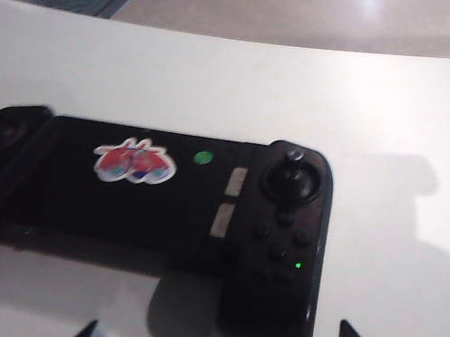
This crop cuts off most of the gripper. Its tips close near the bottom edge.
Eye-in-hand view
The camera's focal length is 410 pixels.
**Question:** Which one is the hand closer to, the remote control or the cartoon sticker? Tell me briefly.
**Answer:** It's the remote control.

